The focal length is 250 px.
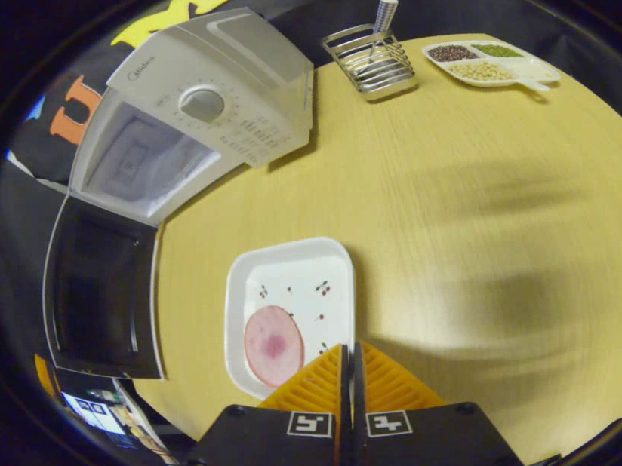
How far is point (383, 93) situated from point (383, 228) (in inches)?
7.42

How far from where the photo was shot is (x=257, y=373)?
186 mm

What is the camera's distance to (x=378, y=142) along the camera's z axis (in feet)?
0.719

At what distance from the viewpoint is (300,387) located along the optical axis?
8.7 centimetres

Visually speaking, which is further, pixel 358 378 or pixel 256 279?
pixel 256 279

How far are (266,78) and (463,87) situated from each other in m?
0.211

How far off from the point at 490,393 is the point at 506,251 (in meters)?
0.114

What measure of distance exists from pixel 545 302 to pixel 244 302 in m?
0.255

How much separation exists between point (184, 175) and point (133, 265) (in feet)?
0.709

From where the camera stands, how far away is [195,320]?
0.960 feet

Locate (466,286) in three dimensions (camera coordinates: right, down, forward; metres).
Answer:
(0.103, 0.039, 0.133)

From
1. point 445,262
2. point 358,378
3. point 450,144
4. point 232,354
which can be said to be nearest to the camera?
point 358,378

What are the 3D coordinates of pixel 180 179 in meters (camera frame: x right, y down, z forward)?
(-0.221, -0.106, 0.356)

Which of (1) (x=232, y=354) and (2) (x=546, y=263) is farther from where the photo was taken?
(1) (x=232, y=354)

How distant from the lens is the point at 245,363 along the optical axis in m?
0.198

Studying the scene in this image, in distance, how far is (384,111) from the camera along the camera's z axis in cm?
23.0

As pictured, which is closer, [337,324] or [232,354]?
[337,324]

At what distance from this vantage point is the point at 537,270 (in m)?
0.106

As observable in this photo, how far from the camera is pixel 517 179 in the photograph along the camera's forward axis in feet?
0.426

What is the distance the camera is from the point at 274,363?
0.590ft

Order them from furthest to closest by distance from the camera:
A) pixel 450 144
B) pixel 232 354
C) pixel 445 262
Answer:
pixel 232 354
pixel 450 144
pixel 445 262

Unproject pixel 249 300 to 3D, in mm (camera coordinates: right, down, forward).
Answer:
(-61, 73, 222)

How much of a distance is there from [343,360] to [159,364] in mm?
425
